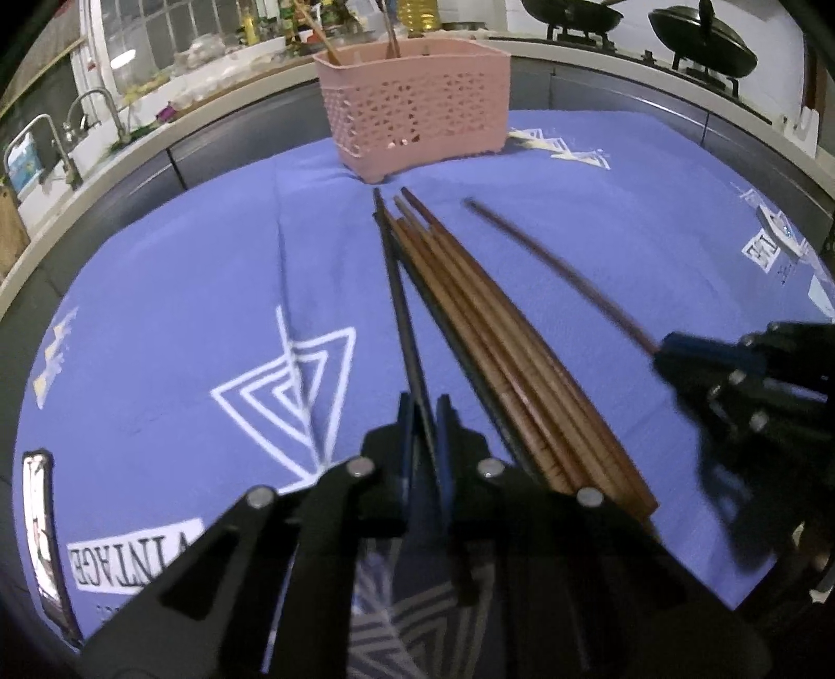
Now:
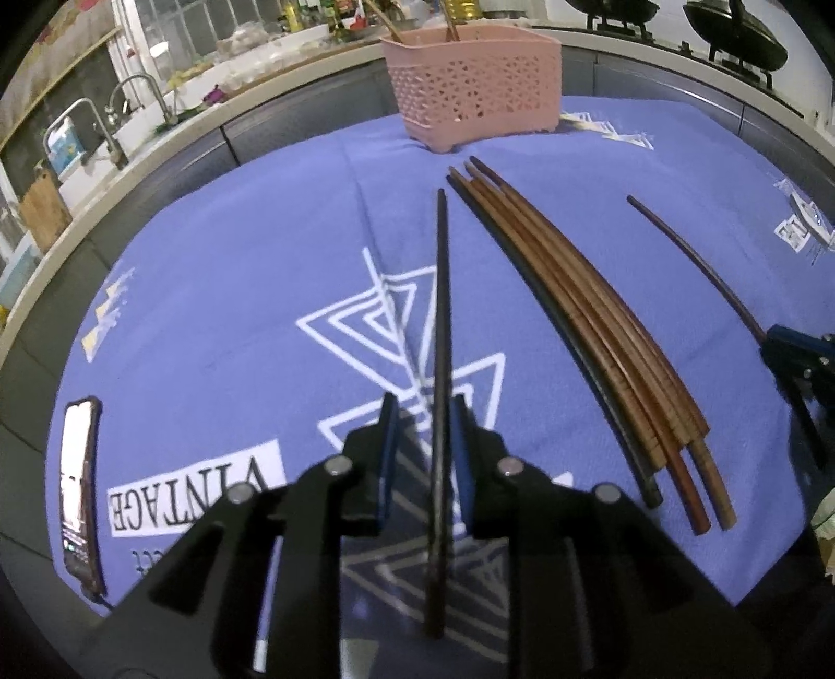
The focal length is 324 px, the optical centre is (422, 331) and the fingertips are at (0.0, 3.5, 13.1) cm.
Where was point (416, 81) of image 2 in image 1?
[344, 106]
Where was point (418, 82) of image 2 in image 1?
[347, 107]
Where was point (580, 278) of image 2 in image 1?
[511, 341]
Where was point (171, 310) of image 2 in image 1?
[106, 362]
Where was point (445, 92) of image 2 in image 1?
[376, 116]
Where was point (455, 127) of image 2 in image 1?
[387, 155]
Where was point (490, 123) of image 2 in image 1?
[427, 148]
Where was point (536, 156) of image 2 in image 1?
[476, 184]
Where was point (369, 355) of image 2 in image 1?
[277, 435]
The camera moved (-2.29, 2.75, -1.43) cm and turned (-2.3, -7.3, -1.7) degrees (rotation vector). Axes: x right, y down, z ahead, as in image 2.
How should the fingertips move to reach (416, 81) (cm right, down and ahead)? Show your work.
Match in image 1: (344, 106)
Lens distortion: too large to triangulate
Depth by eye ~ 21.0 cm
Right of the camera ~ -0.5 cm
Down from the camera ~ -20.8 cm
Offset = (right, down, depth) - fingertips = (-0.5, -20.8, 21.0) - (0.0, 3.5, 13.1) = (-0.5, -24.3, 7.9) cm
If I closed now, would that point be between the fingertips? no
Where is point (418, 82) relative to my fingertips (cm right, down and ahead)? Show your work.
Match in image 1: (347, 107)
Lens distortion: too large to triangulate
Depth by eye ~ 20.9 cm
Right of the camera ~ -0.3 cm
Down from the camera ~ -20.5 cm
Offset = (right, down, depth) - fingertips = (-0.3, -20.5, 20.9) - (0.0, 3.5, 13.1) = (-0.3, -24.0, 7.8) cm
If I closed now, would that point be between the fingertips? no
